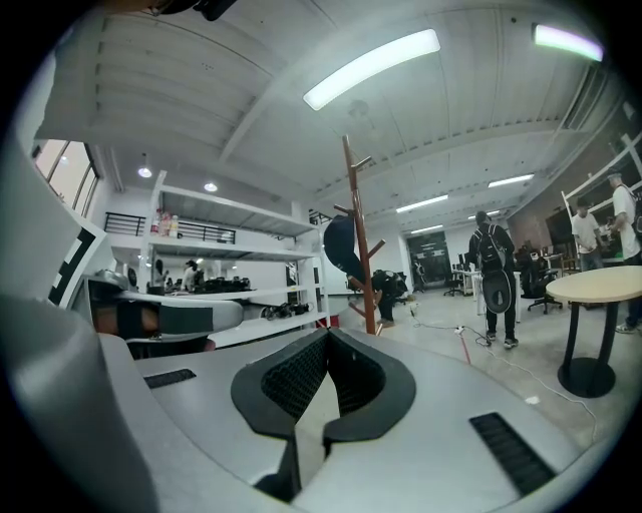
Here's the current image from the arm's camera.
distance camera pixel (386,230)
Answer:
Close to 4.7 m.
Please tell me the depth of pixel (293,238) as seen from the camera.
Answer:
It's 2.5 m away.
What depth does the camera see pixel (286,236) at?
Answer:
About 2.5 m.
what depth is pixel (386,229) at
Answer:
Its depth is about 4.7 m.
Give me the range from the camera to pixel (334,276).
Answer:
Pixel (334,276) sits about 5.8 m away.
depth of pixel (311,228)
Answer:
The depth is 2.2 m.
